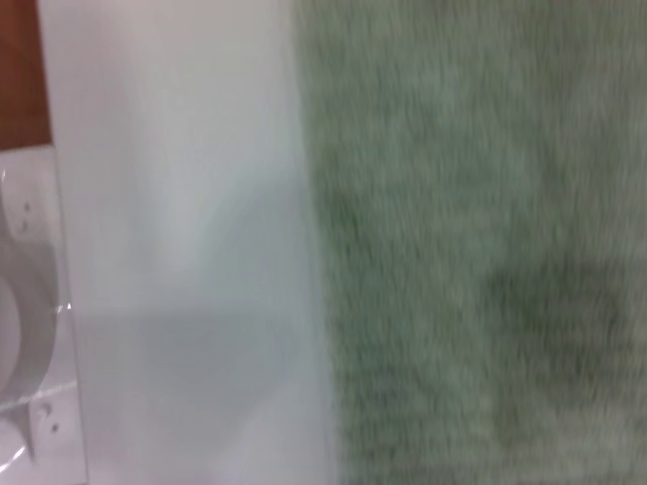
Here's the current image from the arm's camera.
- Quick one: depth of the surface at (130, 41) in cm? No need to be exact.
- approx. 23cm
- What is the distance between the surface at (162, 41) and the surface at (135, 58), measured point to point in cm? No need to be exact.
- approx. 1cm
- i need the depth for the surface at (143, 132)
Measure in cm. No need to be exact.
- approx. 23cm
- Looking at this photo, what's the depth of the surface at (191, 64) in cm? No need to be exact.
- approx. 23cm
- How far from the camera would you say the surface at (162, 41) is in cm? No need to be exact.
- approx. 23cm
